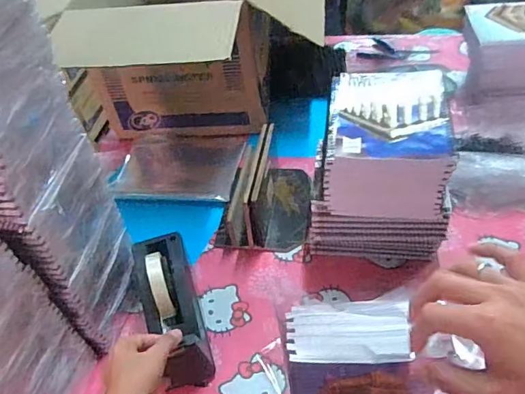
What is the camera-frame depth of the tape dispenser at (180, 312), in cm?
66.0
